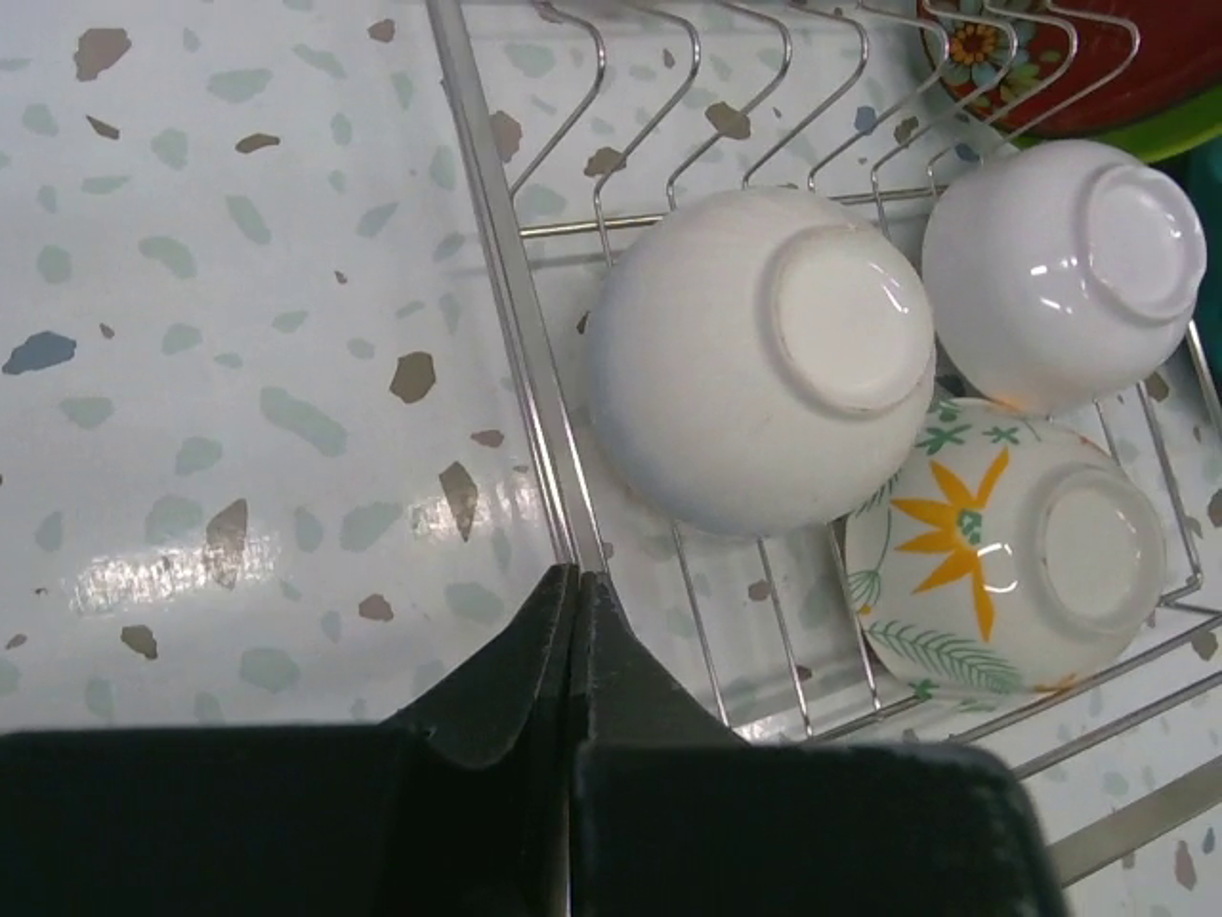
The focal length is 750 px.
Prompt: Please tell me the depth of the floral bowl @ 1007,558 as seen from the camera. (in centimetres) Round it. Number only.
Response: 23

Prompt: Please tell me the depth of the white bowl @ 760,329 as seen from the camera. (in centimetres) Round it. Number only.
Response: 20

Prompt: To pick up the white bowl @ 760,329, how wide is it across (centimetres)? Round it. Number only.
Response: 10

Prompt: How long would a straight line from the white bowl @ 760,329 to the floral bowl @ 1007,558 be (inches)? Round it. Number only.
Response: 4

